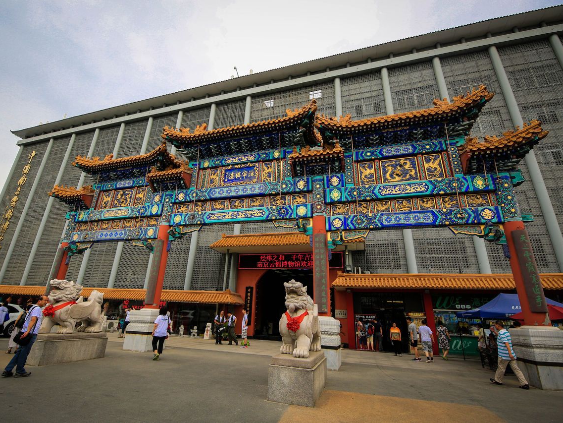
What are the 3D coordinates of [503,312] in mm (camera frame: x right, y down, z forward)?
(7871, 3596, 9919)

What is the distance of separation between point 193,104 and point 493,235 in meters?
23.1

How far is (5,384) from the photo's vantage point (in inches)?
162

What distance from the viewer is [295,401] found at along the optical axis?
4.14 m

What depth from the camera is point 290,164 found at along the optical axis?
10.1 m

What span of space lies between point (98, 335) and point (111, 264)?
15355 mm

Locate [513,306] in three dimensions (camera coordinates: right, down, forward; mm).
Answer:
(8374, 3454, 10142)

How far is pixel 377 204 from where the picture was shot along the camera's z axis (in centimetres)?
942

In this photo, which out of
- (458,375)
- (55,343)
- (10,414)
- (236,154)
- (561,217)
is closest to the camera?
(10,414)

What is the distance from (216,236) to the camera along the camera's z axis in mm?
18955

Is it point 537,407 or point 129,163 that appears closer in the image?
point 537,407

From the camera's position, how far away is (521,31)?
18061 millimetres

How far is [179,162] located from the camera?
1175cm

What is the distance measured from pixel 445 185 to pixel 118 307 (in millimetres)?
20515

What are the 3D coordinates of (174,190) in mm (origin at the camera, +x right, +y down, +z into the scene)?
(-4809, -953, 11604)

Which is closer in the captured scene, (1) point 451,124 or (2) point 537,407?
(2) point 537,407

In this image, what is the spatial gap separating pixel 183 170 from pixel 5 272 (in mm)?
23068

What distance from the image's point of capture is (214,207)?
10978mm

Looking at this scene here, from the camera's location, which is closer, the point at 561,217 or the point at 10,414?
the point at 10,414

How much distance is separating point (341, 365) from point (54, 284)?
8500 millimetres

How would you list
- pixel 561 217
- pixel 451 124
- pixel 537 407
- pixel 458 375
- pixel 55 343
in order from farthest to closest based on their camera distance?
pixel 561 217 → pixel 451 124 → pixel 458 375 → pixel 55 343 → pixel 537 407

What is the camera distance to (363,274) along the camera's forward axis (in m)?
14.8

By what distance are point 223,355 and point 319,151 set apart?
7970mm
